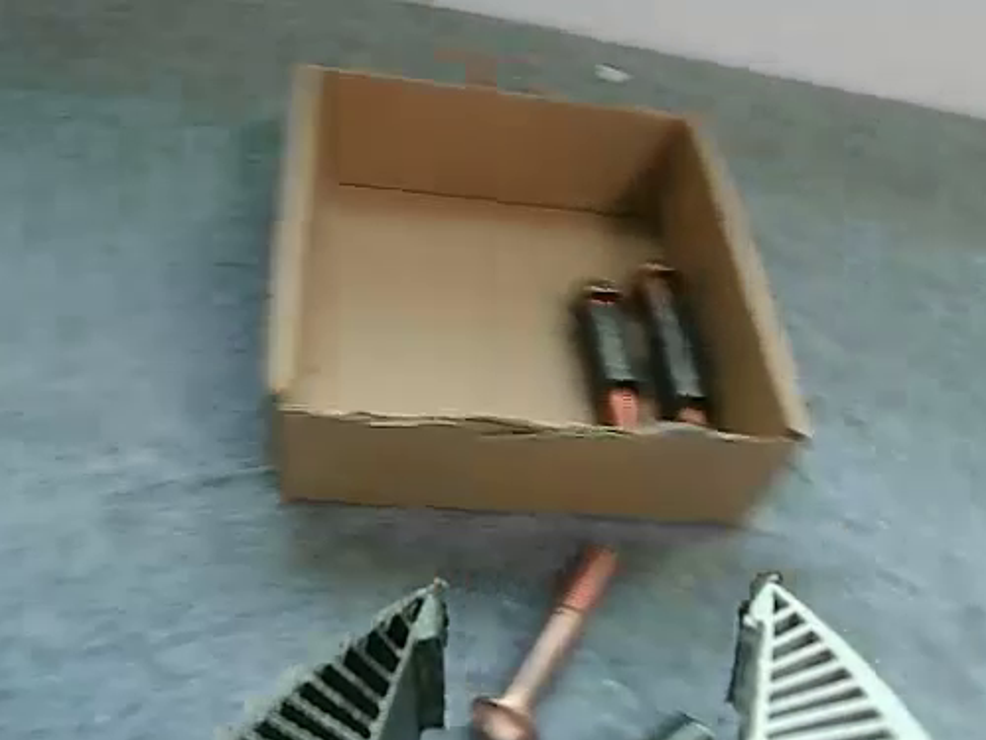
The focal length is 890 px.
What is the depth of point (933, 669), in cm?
27.3
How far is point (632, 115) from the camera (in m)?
0.334
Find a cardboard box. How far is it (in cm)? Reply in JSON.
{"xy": [446, 218], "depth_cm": 34.9}
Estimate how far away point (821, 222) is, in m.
0.387
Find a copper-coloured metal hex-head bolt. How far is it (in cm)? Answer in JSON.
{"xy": [503, 721], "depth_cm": 22.8}
